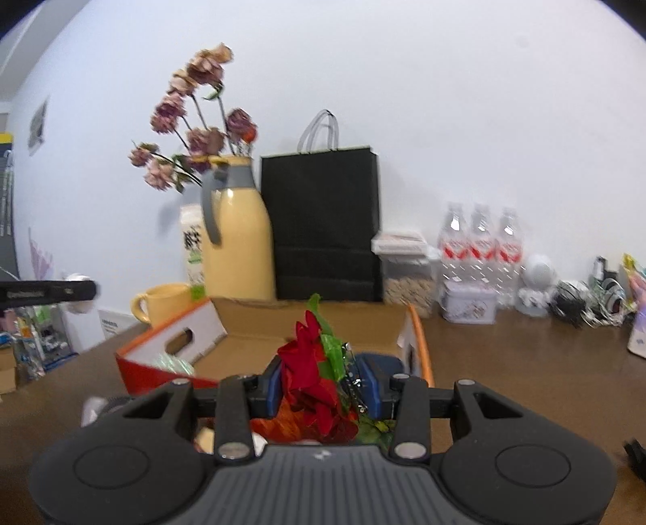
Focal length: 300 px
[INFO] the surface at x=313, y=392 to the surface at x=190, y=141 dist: 23 in
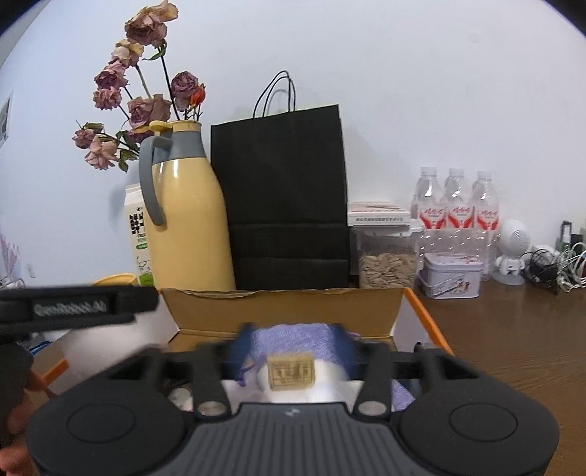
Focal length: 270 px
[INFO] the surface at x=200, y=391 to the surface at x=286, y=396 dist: 5 in
